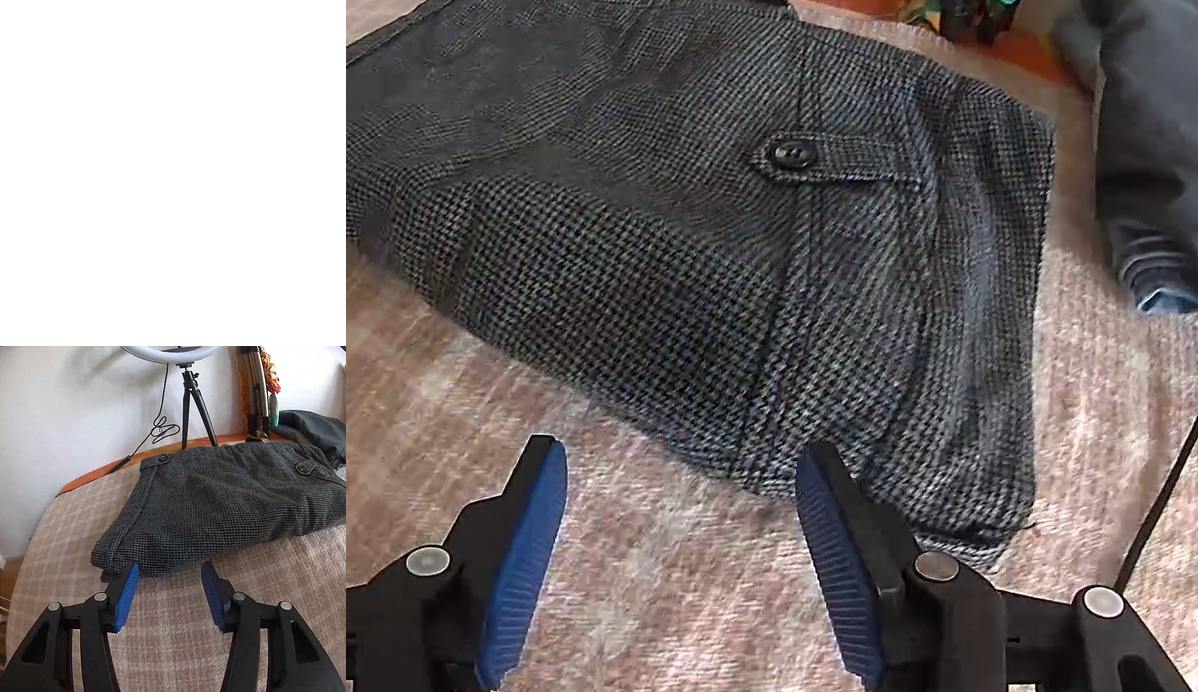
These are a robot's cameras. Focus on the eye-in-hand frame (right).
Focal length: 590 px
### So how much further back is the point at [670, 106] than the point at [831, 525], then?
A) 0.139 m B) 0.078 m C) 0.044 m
A

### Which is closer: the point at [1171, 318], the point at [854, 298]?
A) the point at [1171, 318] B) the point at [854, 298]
B

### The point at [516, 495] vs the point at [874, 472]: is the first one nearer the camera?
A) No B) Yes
B

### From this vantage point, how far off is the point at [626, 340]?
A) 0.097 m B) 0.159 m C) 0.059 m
B

